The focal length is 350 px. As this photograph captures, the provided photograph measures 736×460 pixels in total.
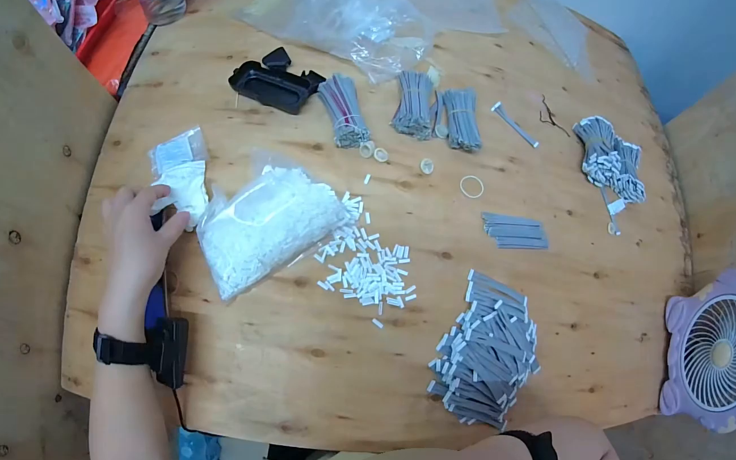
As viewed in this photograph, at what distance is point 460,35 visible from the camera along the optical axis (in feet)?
1.756

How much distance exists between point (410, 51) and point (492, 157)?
0.649ft

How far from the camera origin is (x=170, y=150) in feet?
1.260

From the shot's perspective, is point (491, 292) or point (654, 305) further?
point (654, 305)

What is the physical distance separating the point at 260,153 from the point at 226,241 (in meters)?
0.130

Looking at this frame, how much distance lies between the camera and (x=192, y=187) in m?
0.362

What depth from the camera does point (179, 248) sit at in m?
0.364

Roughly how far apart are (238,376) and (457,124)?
406mm

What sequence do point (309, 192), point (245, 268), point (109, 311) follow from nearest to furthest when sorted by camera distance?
point (109, 311) → point (245, 268) → point (309, 192)

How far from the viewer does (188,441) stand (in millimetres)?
684

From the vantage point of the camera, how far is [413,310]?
38.6 cm

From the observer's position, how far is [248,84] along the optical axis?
435 millimetres

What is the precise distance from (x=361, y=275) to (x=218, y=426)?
241mm

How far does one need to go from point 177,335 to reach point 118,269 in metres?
0.085

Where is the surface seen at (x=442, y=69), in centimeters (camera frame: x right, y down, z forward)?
(12.1, -25.4, 50.2)

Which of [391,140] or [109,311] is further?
[391,140]

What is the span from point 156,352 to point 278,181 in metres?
0.221

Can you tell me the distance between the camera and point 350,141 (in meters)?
0.412

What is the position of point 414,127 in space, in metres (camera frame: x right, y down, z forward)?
(0.059, -0.128, 0.419)

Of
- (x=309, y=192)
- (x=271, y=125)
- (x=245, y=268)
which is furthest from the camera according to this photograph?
(x=271, y=125)

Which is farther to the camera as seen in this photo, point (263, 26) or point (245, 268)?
point (263, 26)

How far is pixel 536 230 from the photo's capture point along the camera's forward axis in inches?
17.18

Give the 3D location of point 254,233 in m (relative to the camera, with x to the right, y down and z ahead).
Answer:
(-0.115, 0.003, 0.340)
